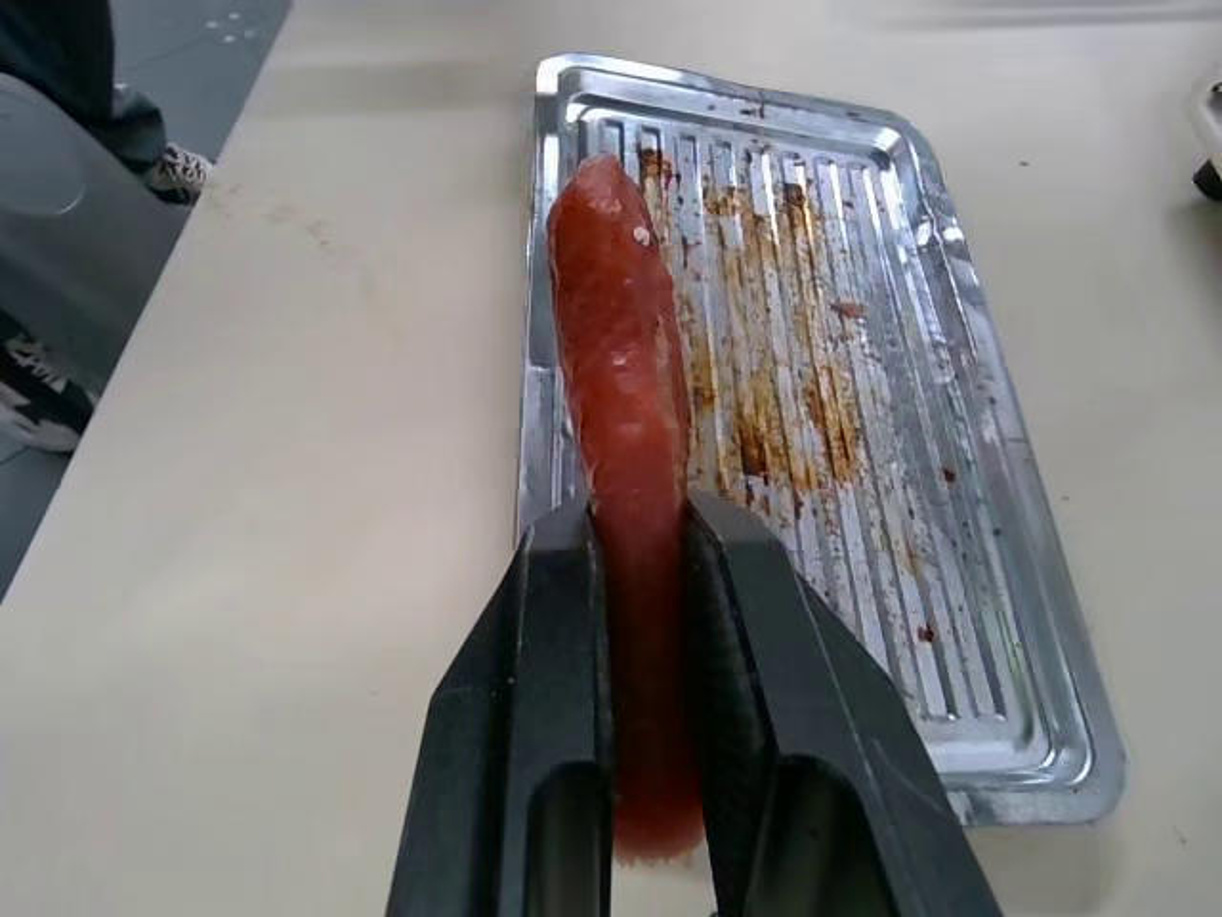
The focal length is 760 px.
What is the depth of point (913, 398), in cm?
23.2
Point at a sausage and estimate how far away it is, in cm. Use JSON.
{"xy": [629, 461], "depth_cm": 8.8}
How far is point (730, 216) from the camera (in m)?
0.253
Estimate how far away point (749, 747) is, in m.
0.060
